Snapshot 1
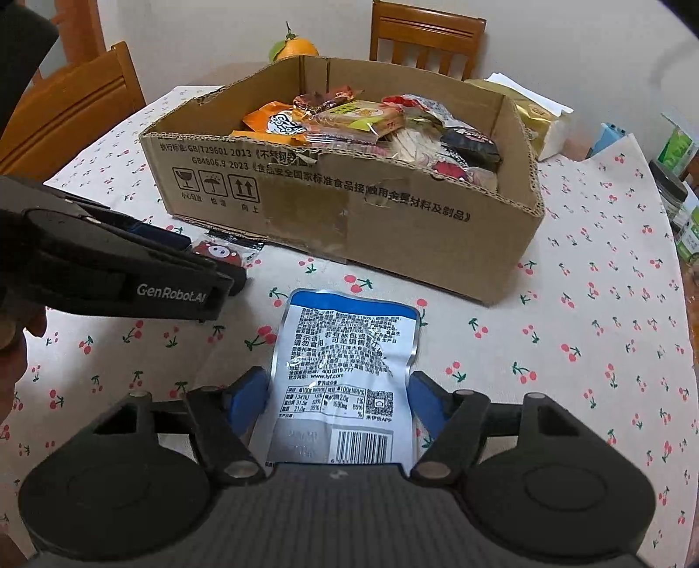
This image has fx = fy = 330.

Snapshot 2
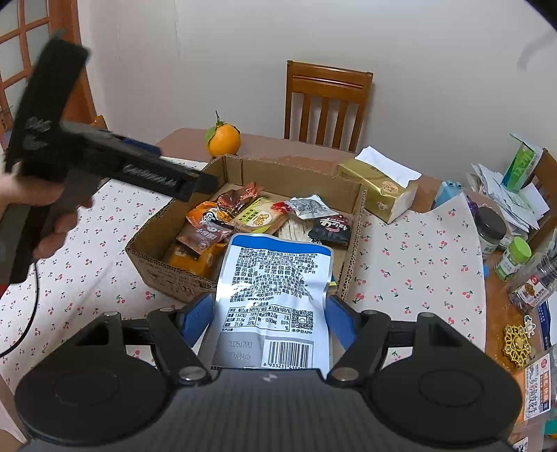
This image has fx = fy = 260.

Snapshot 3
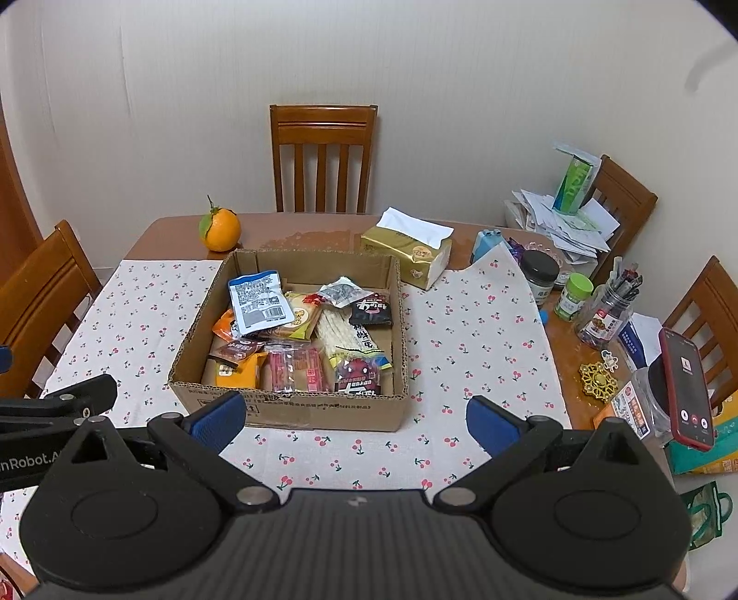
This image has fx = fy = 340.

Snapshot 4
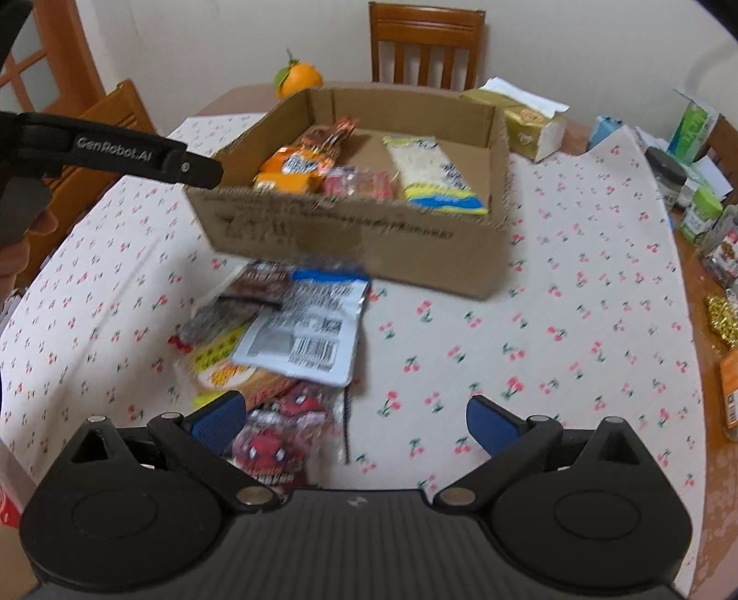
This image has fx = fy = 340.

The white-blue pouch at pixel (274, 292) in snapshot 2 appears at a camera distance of 14.2 cm.
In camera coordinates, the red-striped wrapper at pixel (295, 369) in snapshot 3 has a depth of 39.3 cm.
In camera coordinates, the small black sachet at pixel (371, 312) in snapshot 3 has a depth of 46.8 cm.
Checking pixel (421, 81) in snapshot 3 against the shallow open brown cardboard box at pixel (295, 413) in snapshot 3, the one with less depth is the shallow open brown cardboard box at pixel (295, 413) in snapshot 3.
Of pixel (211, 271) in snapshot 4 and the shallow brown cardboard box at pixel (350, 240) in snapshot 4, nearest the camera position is the shallow brown cardboard box at pixel (350, 240) in snapshot 4.
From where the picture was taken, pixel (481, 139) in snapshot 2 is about 87.4 cm away.
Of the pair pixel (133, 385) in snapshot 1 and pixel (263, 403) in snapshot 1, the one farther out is pixel (133, 385) in snapshot 1.
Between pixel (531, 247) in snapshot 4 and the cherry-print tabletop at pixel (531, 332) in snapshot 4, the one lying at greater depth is pixel (531, 247) in snapshot 4.
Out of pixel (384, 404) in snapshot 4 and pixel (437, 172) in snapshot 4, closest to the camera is pixel (384, 404) in snapshot 4.
